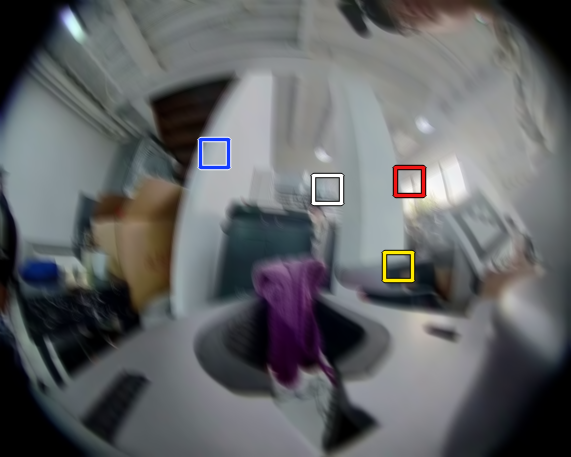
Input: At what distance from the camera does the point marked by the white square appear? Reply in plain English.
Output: From the lens, the point marked by the white square is about 19.6 ft away.
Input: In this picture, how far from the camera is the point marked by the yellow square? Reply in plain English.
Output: Relative to the camera, the point marked by the yellow square sits at a depth of 0.3 ft.
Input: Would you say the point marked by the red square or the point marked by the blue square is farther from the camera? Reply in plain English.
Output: Comparing the point marked by the blue square and the point marked by the red square, the more distant object is the point marked by the red square.
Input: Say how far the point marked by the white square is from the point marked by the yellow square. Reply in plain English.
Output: Between the point marked by the white square and the point marked by the yellow square, the distance is 21.0 ft.
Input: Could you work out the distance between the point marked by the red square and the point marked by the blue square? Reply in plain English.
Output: The distance separating the point marked by the red square and the point marked by the blue square is roughly 23.3 ft.
